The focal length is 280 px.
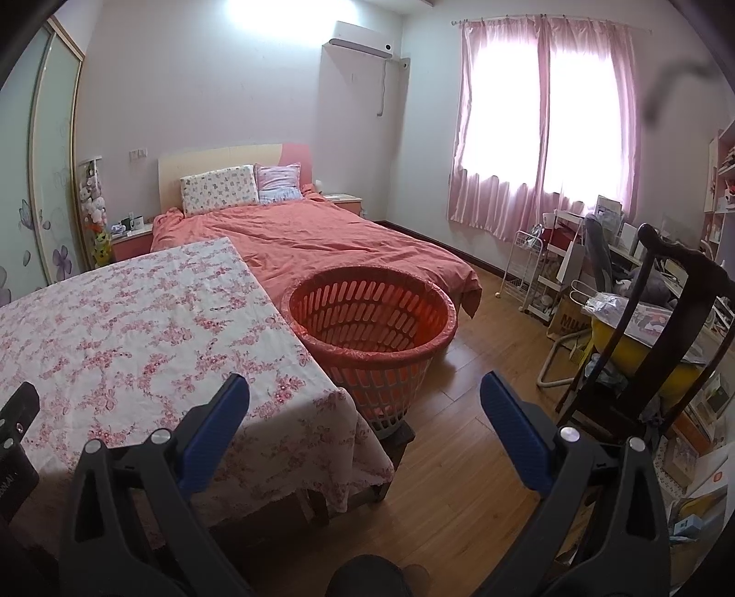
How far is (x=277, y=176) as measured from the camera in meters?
2.346

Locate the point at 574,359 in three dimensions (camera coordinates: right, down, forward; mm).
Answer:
(1315, 373, 1397)

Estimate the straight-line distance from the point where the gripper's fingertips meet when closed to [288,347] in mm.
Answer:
212

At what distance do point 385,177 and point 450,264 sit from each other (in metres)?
2.420

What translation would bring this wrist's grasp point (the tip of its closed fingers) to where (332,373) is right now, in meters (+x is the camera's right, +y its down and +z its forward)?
(-0.044, 0.058, 0.225)

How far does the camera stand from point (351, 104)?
258.4 cm

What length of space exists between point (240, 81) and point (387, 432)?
2899mm

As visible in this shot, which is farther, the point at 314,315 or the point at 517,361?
the point at 517,361

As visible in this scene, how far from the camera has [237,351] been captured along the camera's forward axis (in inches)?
11.91

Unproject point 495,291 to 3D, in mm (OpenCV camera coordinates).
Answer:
(1082, -73, 2178)

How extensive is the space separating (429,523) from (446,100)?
10.957ft

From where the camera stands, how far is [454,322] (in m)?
0.409

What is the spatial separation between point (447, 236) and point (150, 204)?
2977 mm

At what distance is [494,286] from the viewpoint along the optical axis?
7.393 ft

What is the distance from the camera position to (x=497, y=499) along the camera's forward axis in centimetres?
73.5

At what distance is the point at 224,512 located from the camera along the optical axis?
9.19 inches

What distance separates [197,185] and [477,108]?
2.614 metres

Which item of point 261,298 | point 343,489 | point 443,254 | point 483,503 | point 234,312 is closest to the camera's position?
point 343,489

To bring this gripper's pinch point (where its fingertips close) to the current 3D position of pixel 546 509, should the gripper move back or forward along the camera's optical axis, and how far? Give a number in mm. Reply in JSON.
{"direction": "back", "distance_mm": 89}

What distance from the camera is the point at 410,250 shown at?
1385 mm

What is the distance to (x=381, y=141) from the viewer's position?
3.029 meters

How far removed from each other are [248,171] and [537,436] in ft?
8.620

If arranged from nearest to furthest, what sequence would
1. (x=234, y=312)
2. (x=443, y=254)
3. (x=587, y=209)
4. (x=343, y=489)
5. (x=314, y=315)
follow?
(x=343, y=489) < (x=234, y=312) < (x=314, y=315) < (x=443, y=254) < (x=587, y=209)

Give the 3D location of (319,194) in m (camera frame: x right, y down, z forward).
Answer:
(-0.442, -1.001, 2.527)

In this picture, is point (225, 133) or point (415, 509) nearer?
point (415, 509)

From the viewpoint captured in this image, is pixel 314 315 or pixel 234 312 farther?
pixel 314 315

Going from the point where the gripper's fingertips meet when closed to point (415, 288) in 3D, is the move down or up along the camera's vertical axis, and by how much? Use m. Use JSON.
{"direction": "up", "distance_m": 0.059}
